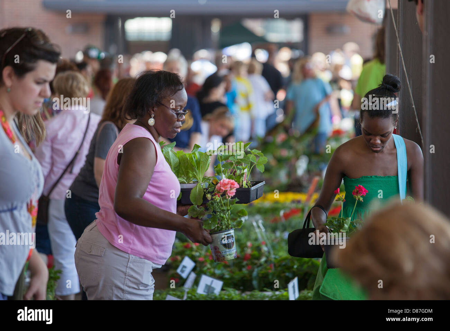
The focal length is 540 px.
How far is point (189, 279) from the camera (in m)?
4.293
